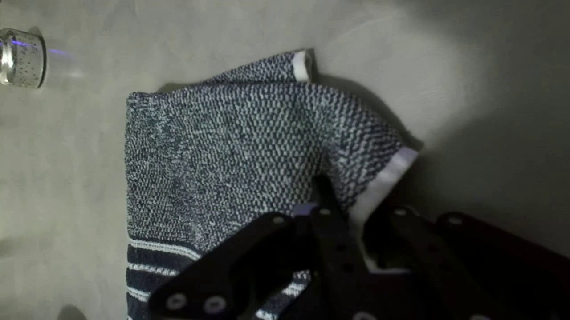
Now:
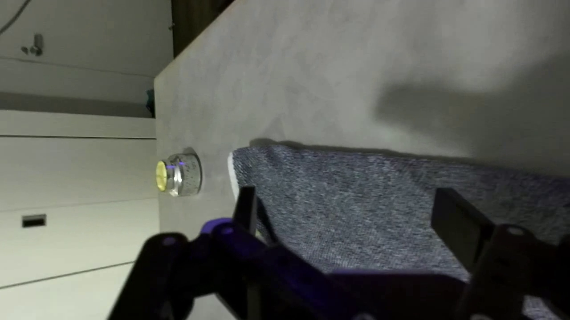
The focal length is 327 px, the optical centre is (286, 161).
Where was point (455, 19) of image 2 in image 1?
out of view
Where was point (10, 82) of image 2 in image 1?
out of view
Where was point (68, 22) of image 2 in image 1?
out of view
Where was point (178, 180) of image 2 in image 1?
[8, 63]
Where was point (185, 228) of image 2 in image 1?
[23, 131]
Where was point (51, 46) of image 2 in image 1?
out of view
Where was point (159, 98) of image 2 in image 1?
out of view
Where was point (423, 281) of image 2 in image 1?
on the gripper
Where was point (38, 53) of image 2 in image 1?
out of view
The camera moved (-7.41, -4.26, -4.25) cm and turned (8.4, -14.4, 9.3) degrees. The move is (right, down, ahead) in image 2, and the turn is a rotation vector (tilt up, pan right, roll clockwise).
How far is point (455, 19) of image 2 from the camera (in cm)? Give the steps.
In image 1: out of view, so can't triangulate
Depth ~ 24.8 cm
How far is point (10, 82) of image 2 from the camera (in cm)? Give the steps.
In image 1: out of view, so can't triangulate
Depth ~ 231.8 cm
